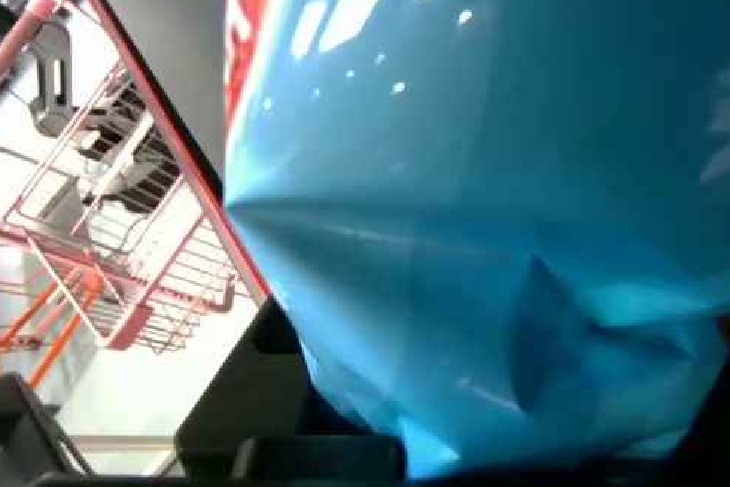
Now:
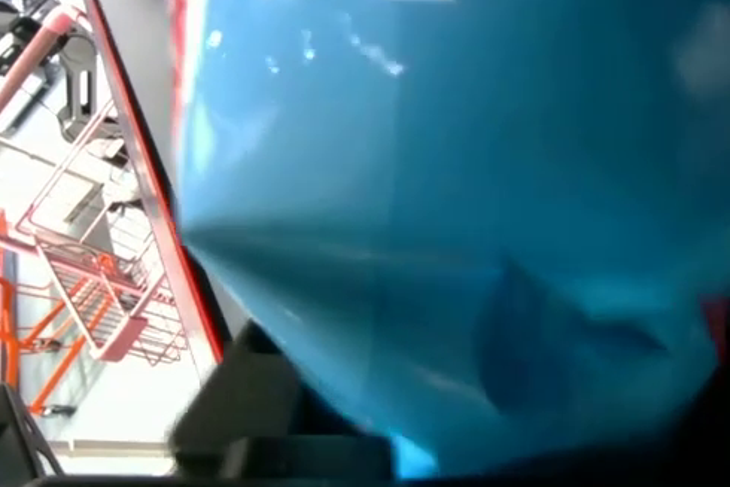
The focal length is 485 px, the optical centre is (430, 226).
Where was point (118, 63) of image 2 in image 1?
[132, 51]
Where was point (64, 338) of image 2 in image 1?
[44, 336]
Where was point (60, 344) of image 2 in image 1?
[40, 342]
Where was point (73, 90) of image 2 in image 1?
[46, 79]
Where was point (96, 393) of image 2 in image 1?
[83, 390]
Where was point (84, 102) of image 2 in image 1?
[57, 92]
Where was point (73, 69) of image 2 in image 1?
[45, 57]
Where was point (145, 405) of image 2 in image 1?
[134, 400]
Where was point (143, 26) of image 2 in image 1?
[153, 11]
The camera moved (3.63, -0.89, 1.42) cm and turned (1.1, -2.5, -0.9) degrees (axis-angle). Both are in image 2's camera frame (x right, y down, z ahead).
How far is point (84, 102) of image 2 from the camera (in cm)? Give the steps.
Match in image 1: (57, 92)
Lens distortion: small
Corrected for the turn = (57, 92) rotated by (-1.1, 2.5, 0.9) degrees = (93, 101)
Disparity in x = 93 - 84 = 9 px, too small to triangulate
Depth ≈ 211.9 cm
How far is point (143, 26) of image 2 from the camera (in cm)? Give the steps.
Match in image 1: (153, 11)
Lens distortion: small
Corrected for the turn = (153, 11) rotated by (-1.1, 2.5, 0.9) degrees = (186, 23)
Disparity in x = 186 - 143 = 43 px
Pixels from centre = 186 - 430 = -244 px
Depth = (focal length × move right - pixels from centre × move ahead) / disparity = (485 × 3.63 - (-244) × 1.42) / 43 = (1760.55 - (-346.48)) / 43 = 2107.03 / 43 = 49.0 cm
